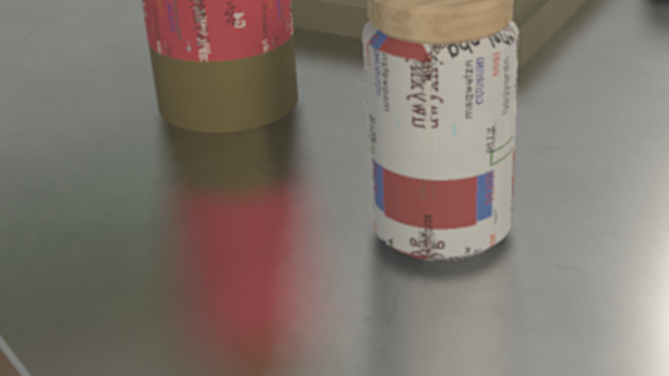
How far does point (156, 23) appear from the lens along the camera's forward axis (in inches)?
21.54

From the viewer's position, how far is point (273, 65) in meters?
0.56

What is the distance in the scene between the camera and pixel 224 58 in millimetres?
543

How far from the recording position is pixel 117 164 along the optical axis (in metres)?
0.54

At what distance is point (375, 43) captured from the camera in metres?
0.41

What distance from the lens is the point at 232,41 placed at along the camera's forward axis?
540mm

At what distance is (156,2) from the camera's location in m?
0.54

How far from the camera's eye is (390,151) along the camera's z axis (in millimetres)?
426
